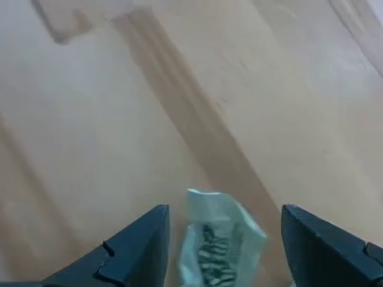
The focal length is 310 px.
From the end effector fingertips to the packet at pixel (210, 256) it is 1.8 centimeters.
